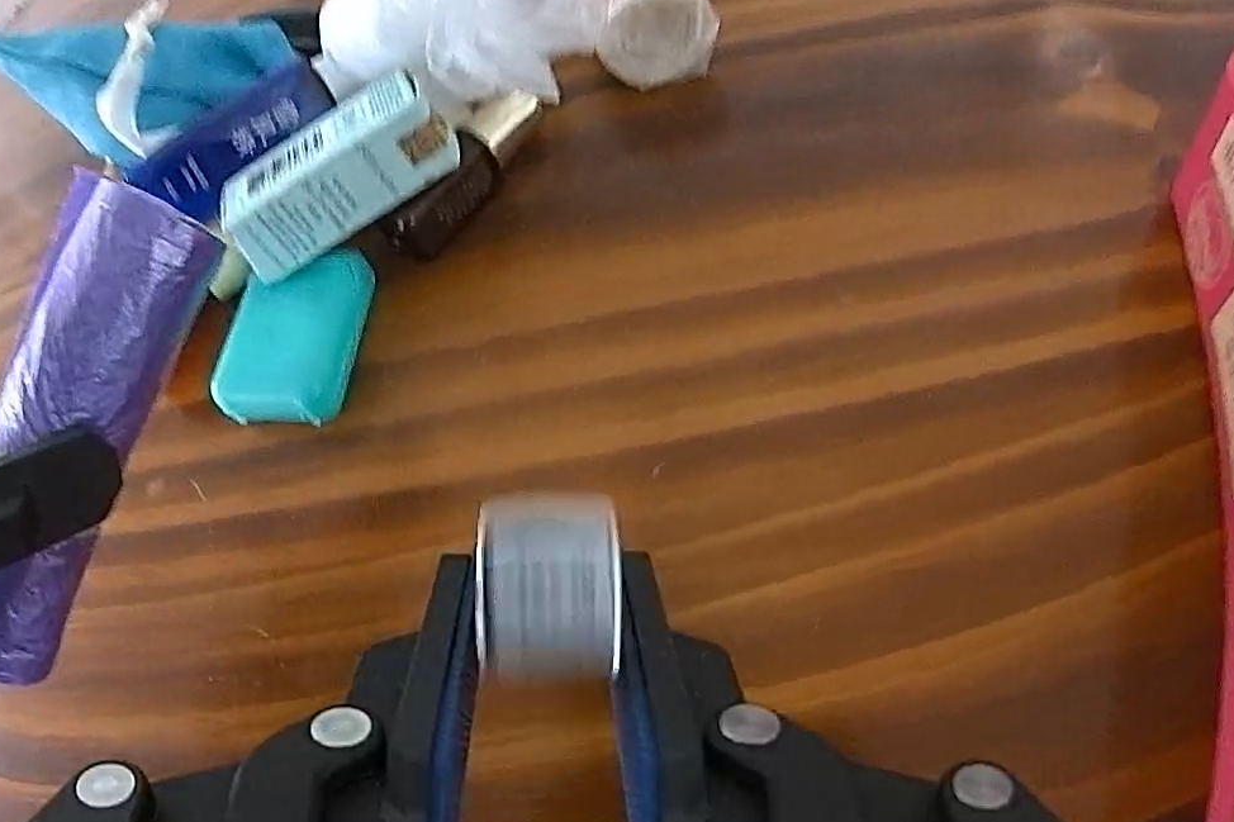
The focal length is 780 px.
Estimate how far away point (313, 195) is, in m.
0.195
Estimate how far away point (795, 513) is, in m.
0.162
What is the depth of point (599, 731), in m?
0.151
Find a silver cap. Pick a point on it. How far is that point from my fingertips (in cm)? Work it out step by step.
Where the fingertips would meet: pixel (546, 594), depth: about 12.9 cm
Silver cap: pixel (547, 590), depth: about 10.9 cm
Forward = object depth - fingertip depth = 10.9 - 12.9 = -2.0 cm
Right of the fingertips: about 0.0 cm
Down from the fingertips: about -0.6 cm
Straight-line distance = sqrt(forward^2 + right^2 + down^2) = sqrt((-2.0)^2 + 0.0^2 + (-0.6)^2) = 2.1 cm
